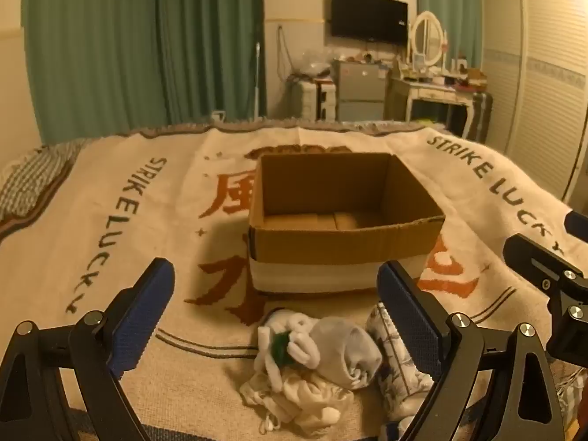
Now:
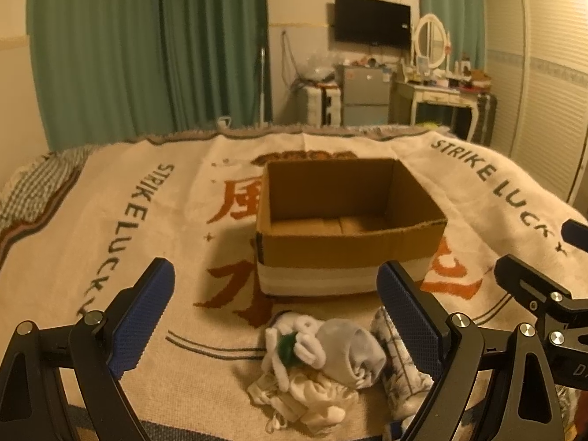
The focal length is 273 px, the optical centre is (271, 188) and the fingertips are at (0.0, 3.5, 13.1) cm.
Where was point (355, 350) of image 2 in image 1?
[350, 350]
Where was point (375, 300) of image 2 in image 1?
[371, 298]
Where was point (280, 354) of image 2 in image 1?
[273, 354]
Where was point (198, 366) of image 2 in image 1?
[188, 364]
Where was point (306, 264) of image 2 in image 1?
[299, 260]
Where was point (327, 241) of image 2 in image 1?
[321, 236]
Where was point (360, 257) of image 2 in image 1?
[355, 253]
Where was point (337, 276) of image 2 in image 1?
[331, 273]
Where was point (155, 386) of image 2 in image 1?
[145, 385]
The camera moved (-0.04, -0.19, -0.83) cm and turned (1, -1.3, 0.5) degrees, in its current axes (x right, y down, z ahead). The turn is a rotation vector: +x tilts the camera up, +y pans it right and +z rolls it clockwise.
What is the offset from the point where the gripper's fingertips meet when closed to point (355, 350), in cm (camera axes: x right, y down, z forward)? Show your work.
In image 1: (350, 350)
Lens distortion: too large to triangulate
Depth by eye ≈ 19.2 cm
Right of the camera ≈ 7.0 cm
Down from the camera ≈ 13.7 cm
Offset = (right, down, depth) - fingertips = (7.0, 13.7, 19.2) - (0.0, 3.5, 13.1) = (7.0, 10.2, 6.1) cm
Would closing now pinch that exact spot? no
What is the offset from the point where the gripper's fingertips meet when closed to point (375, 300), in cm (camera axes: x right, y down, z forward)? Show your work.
In image 1: (371, 298)
Lens distortion: too large to triangulate
Depth by eye ≈ 29.7 cm
Right of the camera ≈ 12.8 cm
Down from the camera ≈ 13.8 cm
Offset = (right, down, depth) - fingertips = (12.8, 13.8, 29.7) - (0.0, 3.5, 13.1) = (12.8, 10.3, 16.6) cm
Would closing now pinch that exact spot? no
